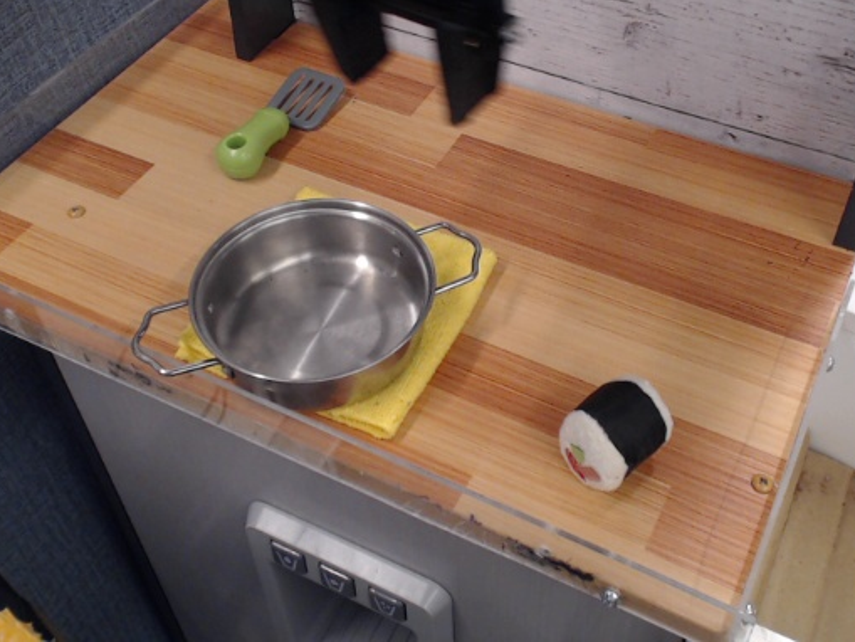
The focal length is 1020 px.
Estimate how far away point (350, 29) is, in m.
0.414
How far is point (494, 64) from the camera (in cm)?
39.9
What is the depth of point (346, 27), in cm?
41.2
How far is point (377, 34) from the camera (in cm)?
43.0
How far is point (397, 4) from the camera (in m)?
0.388
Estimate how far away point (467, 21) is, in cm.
36.2
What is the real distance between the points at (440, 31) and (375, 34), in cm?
6.9
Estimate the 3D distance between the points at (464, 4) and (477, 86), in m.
0.045
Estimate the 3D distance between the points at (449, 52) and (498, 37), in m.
0.019
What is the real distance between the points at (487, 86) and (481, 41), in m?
0.037
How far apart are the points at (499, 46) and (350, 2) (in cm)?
7.5
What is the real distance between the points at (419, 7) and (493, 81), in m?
0.044
